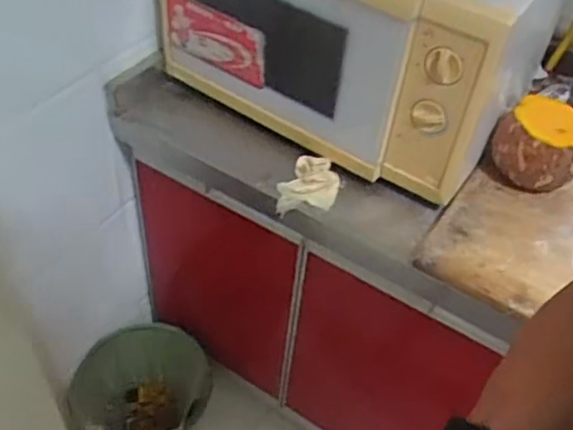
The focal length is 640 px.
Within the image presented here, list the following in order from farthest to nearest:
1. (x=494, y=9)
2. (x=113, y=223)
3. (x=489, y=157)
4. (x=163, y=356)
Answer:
(x=163, y=356) > (x=113, y=223) > (x=489, y=157) > (x=494, y=9)

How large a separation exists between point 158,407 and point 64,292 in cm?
32.6

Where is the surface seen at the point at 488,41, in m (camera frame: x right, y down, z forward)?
(0.217, -0.187, 0.693)

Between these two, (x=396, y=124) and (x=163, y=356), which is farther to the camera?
(x=163, y=356)

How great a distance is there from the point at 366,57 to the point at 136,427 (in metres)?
0.95

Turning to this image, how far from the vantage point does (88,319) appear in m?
1.30

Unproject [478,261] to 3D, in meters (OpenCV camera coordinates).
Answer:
(0.243, 0.059, 0.816)

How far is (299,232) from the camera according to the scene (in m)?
0.91

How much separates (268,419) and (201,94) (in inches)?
30.22

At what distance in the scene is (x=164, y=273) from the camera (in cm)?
128.4

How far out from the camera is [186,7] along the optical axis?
3.090 feet

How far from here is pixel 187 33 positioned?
3.162 feet

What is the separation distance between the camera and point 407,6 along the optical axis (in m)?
0.71

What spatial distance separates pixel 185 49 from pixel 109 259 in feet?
1.54

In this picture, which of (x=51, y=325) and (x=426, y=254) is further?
(x=51, y=325)

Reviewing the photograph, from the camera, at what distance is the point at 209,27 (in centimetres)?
92.8

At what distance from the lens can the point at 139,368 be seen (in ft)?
4.37

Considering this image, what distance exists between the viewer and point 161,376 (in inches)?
53.25

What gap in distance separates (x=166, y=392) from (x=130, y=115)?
0.63m

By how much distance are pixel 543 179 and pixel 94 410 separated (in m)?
0.96

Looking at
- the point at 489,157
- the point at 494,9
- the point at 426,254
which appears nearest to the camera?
the point at 494,9

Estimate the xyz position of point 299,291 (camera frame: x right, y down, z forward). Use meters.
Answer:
(0.020, 0.121, 1.022)

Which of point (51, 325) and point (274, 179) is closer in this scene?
point (274, 179)
